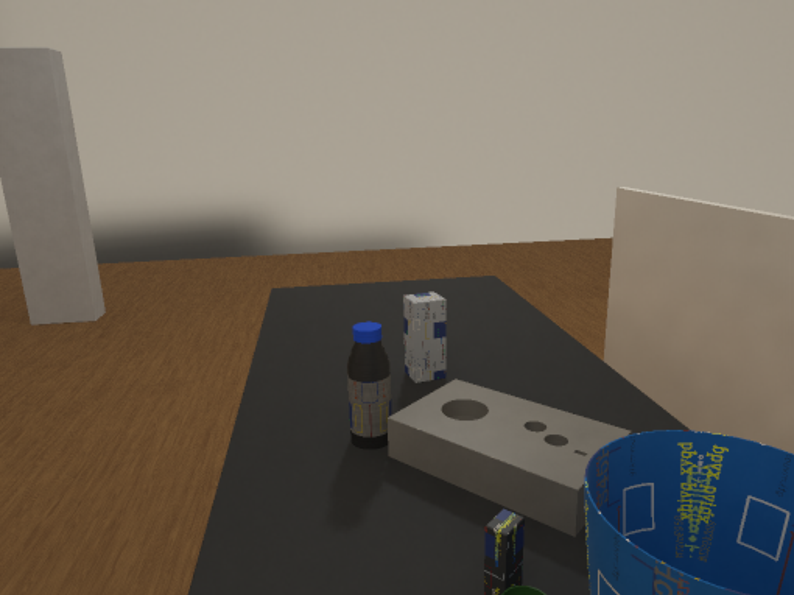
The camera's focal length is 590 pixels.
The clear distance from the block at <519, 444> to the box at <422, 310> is 10 centimetres.
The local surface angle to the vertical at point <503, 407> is 90 deg.
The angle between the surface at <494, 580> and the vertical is 0 deg.
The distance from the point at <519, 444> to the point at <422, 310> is 26 centimetres.
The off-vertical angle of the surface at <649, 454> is 4 deg.
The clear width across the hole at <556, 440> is 2 centimetres.
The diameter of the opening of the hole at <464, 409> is 5 centimetres.
